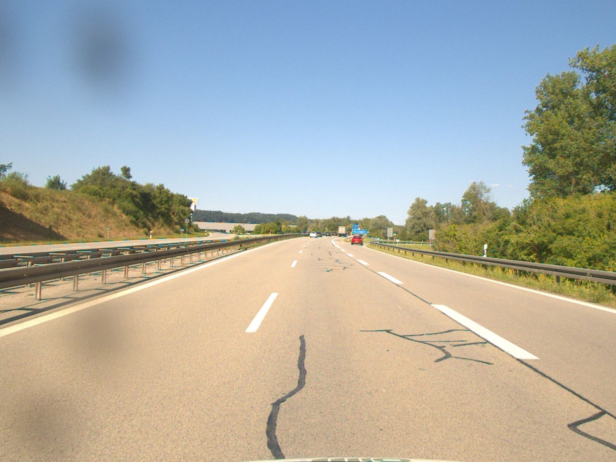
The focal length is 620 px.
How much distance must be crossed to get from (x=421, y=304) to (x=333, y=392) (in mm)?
7901

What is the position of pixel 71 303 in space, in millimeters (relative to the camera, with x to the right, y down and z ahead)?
(-4801, 1411, 12803)

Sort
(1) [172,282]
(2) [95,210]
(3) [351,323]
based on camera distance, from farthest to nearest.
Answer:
(2) [95,210]
(1) [172,282]
(3) [351,323]

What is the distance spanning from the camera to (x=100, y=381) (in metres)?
6.40

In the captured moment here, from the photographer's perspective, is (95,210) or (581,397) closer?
(581,397)

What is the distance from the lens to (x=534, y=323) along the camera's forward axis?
10.9 meters

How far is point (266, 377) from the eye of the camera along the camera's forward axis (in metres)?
6.66

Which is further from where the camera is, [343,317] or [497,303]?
[497,303]

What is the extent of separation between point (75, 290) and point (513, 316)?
9.96m

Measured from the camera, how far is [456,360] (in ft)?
25.2

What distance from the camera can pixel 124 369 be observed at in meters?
6.91

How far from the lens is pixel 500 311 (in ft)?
41.0

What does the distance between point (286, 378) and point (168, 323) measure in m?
4.27

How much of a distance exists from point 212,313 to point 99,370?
15.7 feet

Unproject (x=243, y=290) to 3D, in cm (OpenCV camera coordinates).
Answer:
(-166, 148, 1620)

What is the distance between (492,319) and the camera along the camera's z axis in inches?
448

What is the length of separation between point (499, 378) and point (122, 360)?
170 inches

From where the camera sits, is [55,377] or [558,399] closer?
[558,399]

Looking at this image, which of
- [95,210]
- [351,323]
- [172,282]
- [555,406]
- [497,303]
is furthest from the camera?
[95,210]

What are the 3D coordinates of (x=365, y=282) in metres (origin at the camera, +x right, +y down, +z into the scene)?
(1.86, 1.56, 19.96)

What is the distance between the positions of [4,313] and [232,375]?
6.32m

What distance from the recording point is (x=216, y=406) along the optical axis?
557cm

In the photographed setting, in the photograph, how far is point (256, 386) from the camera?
20.6 feet
